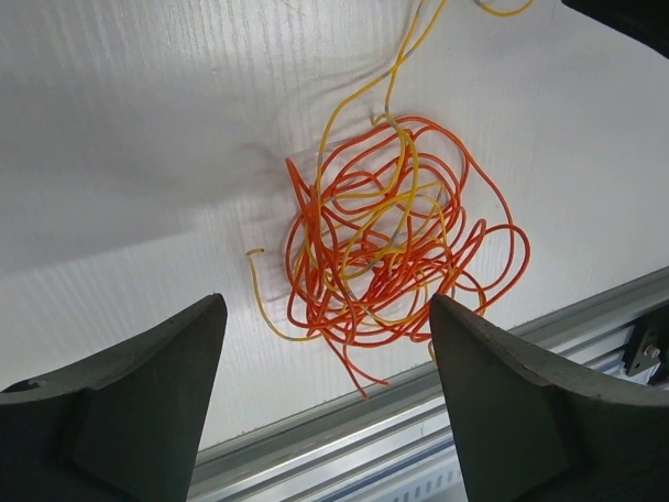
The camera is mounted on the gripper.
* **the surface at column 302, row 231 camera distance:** 19.8 centimetres.
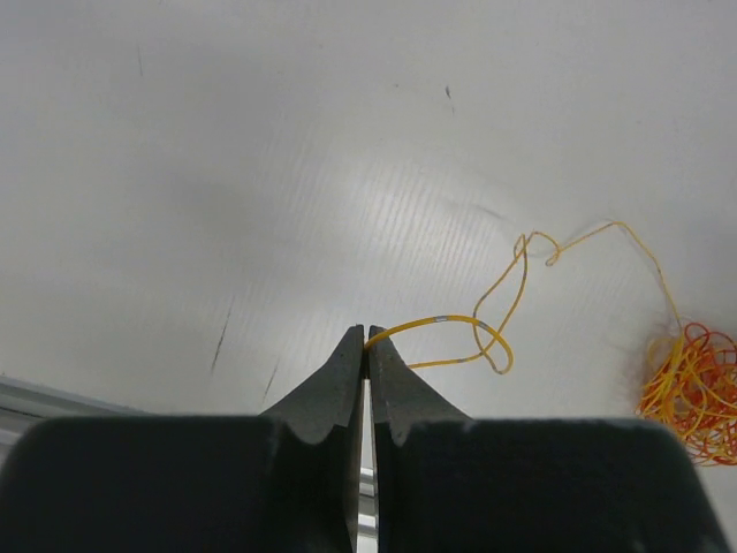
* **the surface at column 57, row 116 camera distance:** 25.6 centimetres.
